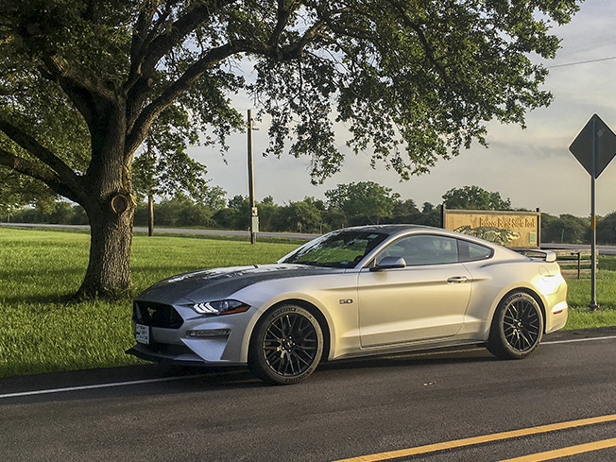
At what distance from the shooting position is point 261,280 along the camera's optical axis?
297 inches

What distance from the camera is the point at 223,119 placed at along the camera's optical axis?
1948 cm

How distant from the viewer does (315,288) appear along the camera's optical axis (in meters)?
7.65

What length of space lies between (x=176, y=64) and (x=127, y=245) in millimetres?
3695

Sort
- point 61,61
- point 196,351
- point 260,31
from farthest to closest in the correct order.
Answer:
point 260,31, point 61,61, point 196,351

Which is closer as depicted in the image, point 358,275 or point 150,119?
point 358,275

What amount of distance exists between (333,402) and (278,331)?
3.25 feet

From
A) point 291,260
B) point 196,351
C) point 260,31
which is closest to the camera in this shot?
point 196,351

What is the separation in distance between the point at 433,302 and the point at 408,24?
7849 millimetres

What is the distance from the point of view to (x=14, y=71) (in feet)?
58.7

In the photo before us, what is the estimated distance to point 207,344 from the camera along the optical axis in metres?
7.19

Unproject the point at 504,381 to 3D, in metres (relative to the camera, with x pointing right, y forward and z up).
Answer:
(1.95, 7.69, -1.49)

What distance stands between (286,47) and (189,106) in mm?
4587

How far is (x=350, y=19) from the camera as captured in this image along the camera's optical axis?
1578 centimetres

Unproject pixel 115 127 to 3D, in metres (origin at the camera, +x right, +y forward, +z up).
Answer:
(-3.68, 14.90, 2.00)

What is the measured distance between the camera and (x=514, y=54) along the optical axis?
1480cm

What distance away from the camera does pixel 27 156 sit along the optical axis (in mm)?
22773

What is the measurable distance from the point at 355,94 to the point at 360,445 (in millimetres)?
11451

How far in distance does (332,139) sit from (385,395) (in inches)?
455

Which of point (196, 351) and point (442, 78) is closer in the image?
point (196, 351)

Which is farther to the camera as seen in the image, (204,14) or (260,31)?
(260,31)

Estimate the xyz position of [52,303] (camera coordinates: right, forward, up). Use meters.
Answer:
(-4.57, 14.20, -1.29)

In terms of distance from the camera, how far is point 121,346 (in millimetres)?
9713
